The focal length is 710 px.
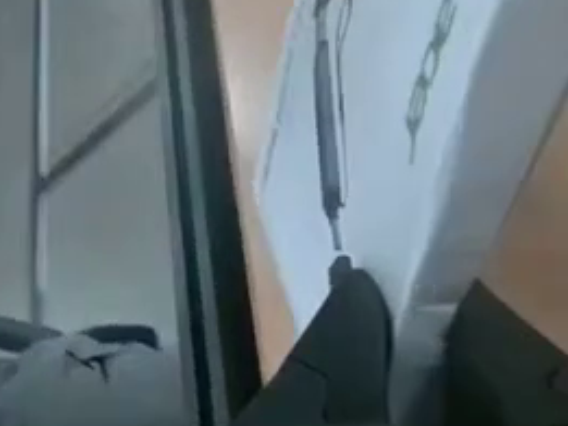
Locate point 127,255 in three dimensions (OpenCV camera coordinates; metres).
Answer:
(-0.316, 0.085, 1.502)

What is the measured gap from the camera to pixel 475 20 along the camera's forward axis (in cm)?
8.1

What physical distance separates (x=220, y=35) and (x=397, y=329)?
7.55 inches

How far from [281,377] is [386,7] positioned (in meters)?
0.067

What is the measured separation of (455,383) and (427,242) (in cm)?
1.7

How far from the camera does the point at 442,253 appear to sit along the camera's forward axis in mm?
87

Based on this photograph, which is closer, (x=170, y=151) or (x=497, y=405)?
(x=497, y=405)

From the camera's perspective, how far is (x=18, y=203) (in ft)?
6.474

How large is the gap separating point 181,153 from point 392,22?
0.487 feet

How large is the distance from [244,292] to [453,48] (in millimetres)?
139

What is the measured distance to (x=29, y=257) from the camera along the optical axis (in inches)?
72.44

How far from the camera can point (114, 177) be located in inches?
64.45

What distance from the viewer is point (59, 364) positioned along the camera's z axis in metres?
0.754

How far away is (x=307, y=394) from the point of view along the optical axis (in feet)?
0.215

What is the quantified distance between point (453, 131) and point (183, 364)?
0.501 feet

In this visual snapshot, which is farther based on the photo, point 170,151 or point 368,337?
point 170,151

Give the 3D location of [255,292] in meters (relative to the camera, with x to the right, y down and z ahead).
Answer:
(-0.008, 0.023, 0.208)

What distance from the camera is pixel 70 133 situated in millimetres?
1859

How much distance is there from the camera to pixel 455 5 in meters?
0.087

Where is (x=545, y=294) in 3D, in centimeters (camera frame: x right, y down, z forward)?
(5.3, 1.7, 13.9)
